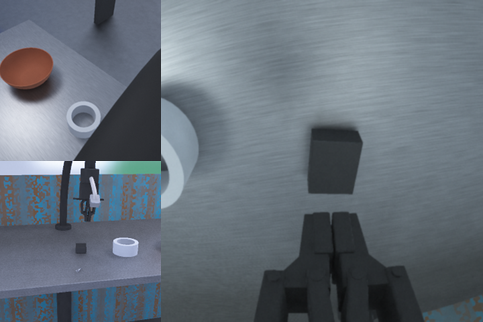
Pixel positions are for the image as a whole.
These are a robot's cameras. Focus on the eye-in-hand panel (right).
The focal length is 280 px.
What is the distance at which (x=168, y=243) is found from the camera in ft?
1.10

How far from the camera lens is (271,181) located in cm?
29.0

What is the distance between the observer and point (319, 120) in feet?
0.84

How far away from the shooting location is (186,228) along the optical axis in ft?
1.05

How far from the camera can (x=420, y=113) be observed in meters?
0.26

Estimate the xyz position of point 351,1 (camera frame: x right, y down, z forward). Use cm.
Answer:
(2.5, -12.9, 19.7)

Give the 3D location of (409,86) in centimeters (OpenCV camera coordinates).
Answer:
(8.2, -6.9, 24.3)

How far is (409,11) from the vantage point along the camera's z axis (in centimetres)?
20.4

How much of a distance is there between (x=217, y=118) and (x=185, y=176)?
0.06 meters

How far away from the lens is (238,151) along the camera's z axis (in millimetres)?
266

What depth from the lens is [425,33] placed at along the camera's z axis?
215 millimetres

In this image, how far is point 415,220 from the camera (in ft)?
1.13

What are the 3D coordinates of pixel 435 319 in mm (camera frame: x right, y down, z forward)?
(259, 356, 512)

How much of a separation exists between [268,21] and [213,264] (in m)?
0.34
